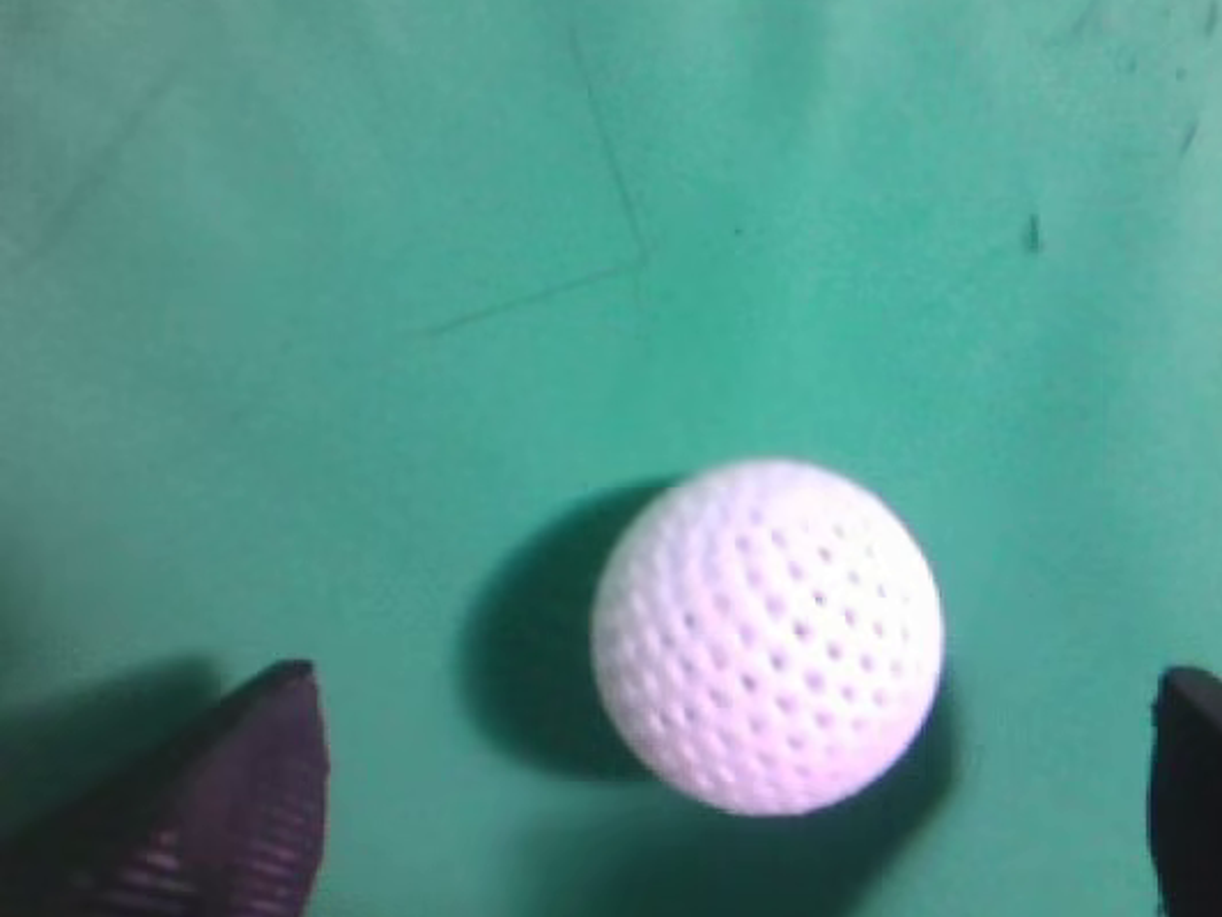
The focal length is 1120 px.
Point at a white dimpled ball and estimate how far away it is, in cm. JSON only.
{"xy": [770, 635], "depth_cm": 12.1}
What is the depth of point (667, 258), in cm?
14.3
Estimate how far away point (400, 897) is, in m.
0.162
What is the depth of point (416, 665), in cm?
15.5
